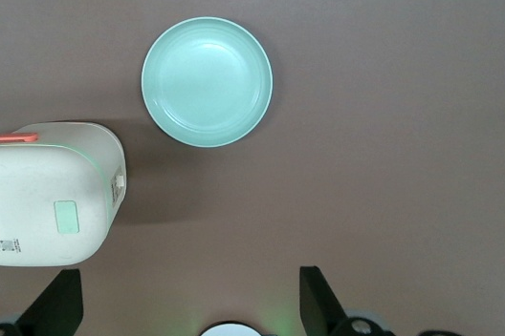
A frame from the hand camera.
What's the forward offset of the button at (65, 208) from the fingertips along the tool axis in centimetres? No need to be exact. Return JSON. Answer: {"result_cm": 28}
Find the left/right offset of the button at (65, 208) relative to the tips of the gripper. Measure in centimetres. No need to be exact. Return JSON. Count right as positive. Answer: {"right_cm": -18}
